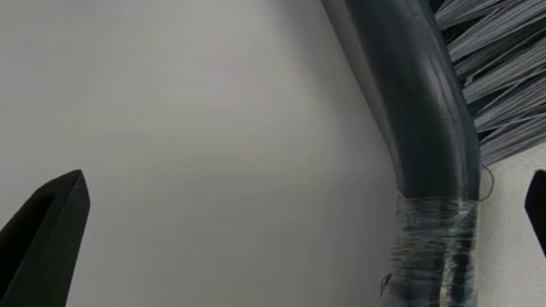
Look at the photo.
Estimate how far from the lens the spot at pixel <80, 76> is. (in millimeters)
~171 mm
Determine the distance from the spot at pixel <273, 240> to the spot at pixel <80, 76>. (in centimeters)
~7.3 cm
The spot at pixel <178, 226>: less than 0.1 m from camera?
nope
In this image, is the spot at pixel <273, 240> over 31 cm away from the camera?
nope
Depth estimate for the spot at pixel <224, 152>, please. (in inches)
~6.4 in
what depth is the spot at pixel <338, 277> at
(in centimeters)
~15.4 cm
